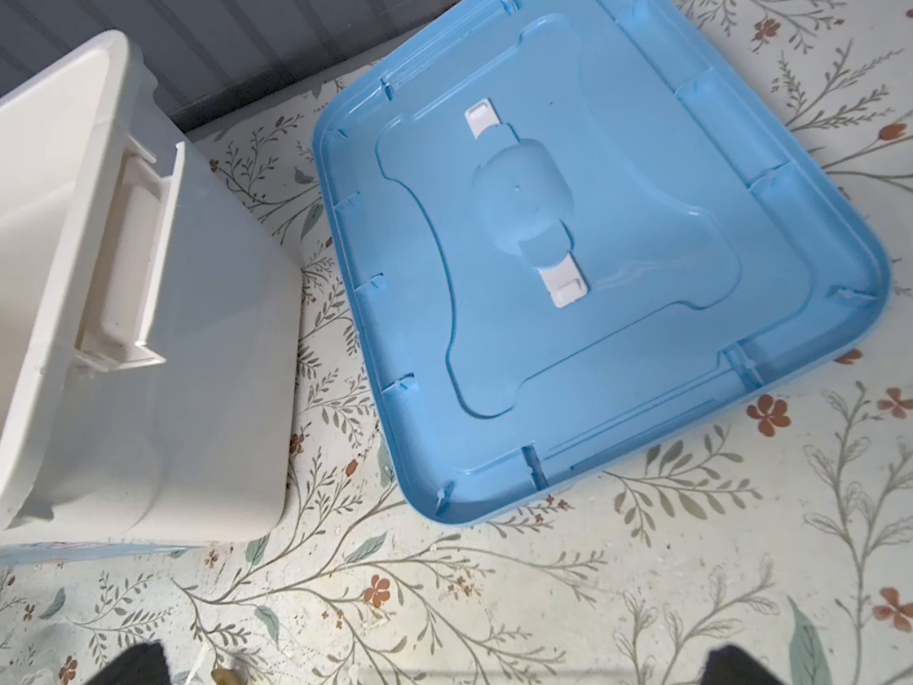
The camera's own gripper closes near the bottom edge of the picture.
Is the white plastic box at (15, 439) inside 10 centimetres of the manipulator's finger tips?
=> No.
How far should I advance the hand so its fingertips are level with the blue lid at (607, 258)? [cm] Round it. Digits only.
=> 23
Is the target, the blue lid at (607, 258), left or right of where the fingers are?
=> right
